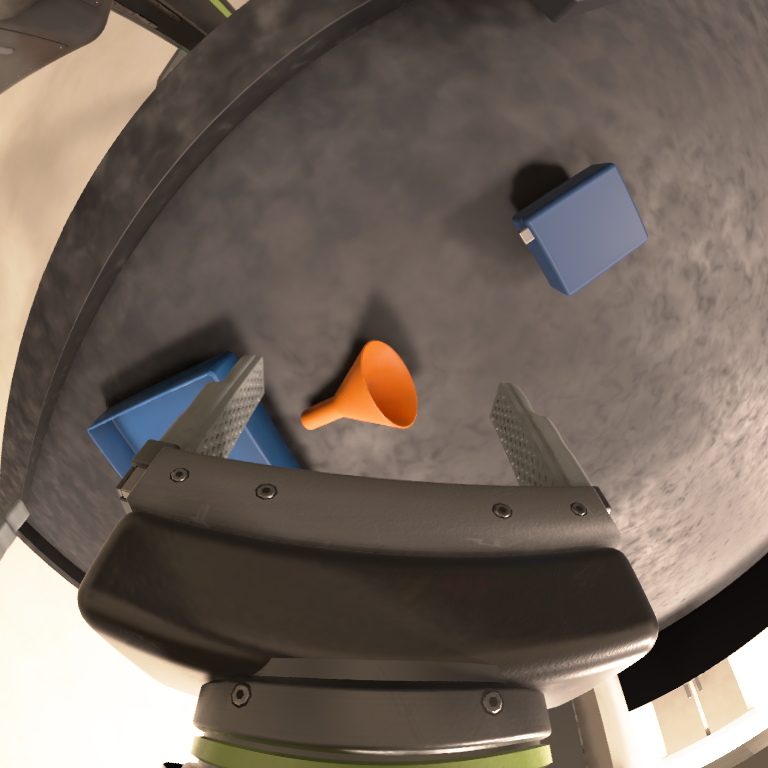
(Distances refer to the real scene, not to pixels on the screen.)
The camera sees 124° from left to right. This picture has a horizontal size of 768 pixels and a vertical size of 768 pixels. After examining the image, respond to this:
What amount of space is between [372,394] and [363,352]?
8.0 cm

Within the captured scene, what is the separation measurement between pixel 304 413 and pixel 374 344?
0.12m

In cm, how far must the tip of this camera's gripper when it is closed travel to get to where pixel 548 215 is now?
23.4

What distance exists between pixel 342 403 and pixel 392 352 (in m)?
0.08

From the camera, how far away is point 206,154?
0.29 meters

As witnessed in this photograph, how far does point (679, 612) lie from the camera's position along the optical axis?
962 mm

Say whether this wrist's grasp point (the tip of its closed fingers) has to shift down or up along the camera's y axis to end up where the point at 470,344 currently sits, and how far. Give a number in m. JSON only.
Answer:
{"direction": "up", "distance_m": 0.047}

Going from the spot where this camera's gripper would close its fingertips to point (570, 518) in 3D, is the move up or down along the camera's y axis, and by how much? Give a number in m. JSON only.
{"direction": "down", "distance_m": 0.029}

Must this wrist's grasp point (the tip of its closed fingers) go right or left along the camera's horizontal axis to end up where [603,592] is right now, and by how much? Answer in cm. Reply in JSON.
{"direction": "right", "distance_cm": 4.3}

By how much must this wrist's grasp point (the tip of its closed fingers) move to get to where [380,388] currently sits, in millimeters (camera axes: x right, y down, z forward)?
(-2, 4, 246)

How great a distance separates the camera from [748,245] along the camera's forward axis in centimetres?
30.4

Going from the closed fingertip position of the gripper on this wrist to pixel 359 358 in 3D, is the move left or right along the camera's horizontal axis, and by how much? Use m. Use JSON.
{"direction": "left", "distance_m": 0.022}

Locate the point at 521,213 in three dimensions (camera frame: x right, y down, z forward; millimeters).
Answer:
(129, -160, 289)

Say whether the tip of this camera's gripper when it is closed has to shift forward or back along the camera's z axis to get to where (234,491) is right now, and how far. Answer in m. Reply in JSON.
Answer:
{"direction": "back", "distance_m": 0.097}

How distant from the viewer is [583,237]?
0.27 meters

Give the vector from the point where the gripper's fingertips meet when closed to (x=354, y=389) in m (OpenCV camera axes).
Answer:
(-0.027, 0.004, 0.181)

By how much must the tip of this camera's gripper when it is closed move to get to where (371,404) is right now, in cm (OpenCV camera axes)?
(-1.0, 1.7, 16.5)

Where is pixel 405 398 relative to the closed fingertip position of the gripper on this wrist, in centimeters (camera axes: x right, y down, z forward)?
(2.6, 1.5, 23.9)

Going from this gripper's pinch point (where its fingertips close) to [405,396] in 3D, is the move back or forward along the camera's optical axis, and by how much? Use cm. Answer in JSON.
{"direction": "forward", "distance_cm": 24.0}

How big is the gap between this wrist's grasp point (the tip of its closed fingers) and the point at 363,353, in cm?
18.4
